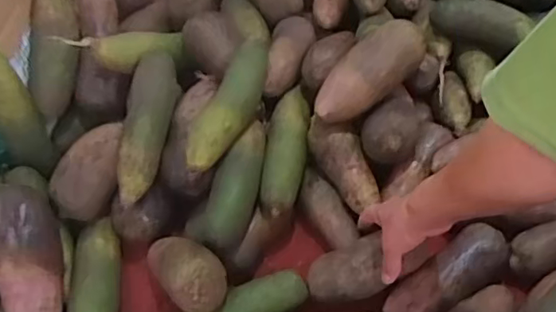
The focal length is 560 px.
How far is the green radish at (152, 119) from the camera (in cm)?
69.7
